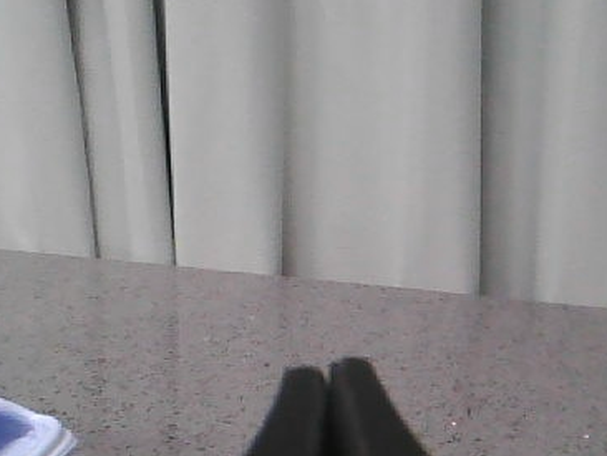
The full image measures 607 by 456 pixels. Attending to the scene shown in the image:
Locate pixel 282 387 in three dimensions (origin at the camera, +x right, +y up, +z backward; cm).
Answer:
(-0.3, -2.1, -10.7)

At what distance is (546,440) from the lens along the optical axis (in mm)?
452

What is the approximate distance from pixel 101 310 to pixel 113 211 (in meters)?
0.133

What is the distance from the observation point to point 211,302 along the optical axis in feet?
2.091

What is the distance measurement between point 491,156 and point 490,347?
16.0cm

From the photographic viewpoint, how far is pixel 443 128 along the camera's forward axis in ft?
2.045

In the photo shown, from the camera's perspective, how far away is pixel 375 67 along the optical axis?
64.3 centimetres

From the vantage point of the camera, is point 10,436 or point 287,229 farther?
point 287,229

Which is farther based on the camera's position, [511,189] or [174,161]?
[174,161]

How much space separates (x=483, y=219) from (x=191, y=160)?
0.247 meters

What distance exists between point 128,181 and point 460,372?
339mm

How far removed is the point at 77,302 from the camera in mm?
636

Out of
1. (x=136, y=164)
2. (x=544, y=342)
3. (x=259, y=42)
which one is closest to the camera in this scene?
(x=544, y=342)

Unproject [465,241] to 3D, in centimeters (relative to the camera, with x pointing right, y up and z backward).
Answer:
(13.0, -1.1, -64.9)

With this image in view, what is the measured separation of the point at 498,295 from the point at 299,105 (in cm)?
22.8

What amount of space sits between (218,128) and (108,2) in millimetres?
137

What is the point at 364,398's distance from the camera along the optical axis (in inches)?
3.97

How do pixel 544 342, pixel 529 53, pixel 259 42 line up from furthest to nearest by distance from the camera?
pixel 259 42, pixel 529 53, pixel 544 342

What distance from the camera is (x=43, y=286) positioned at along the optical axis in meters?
0.669

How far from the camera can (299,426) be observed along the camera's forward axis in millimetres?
94

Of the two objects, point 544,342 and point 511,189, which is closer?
point 544,342

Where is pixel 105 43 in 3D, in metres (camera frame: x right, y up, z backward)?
(-0.168, 0.156, -0.691)

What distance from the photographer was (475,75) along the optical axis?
2.025ft
